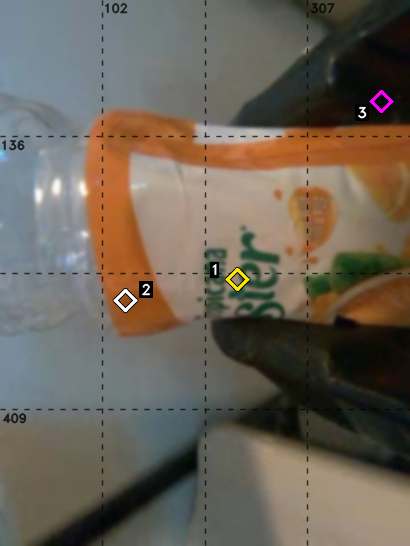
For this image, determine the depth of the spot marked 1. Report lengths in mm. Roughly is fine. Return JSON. {"result_mm": 66}
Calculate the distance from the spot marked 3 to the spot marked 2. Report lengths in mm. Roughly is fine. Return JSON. {"result_mm": 60}
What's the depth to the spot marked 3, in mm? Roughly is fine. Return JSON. {"result_mm": 62}
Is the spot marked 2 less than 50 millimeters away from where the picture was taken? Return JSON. {"result": false}
